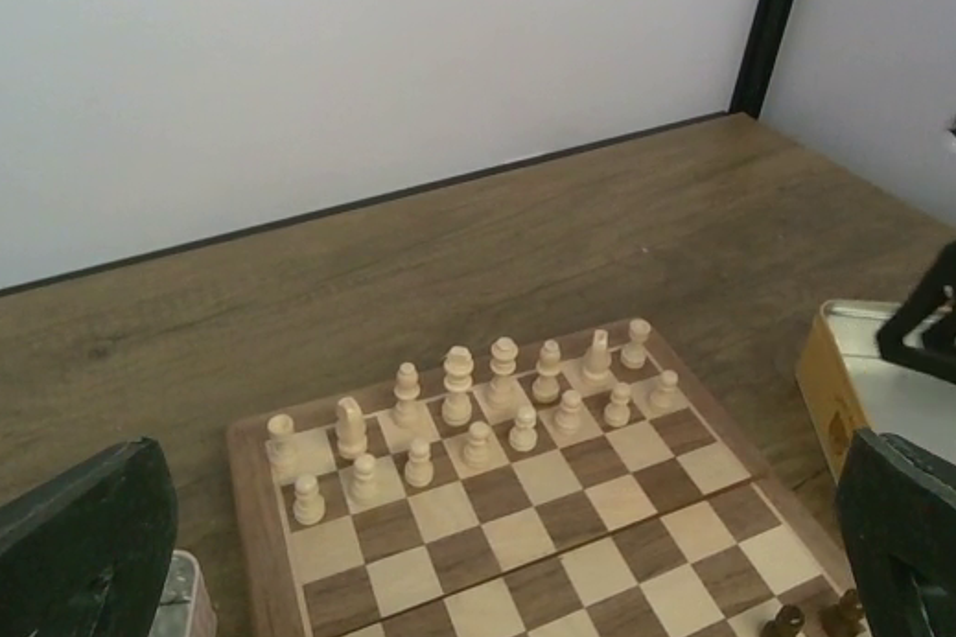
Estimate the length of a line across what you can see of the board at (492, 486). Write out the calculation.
Real size ≈ 30.3 cm
Endpoints: (234, 486), (781, 486)
Size in pixels = 781 − 234 = 547 px
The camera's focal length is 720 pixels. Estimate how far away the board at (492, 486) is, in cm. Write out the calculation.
Distance = focal length × real size ÷ size in pixels = 720 × 30.3 ÷ 547 = 39.9 cm
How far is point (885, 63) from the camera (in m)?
0.777
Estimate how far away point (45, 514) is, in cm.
7.0
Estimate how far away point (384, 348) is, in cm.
51.4
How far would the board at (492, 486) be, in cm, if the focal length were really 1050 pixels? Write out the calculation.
Distance = focal length × real size ÷ size in pixels = 1050 × 30.3 ÷ 547 = 58.2 cm
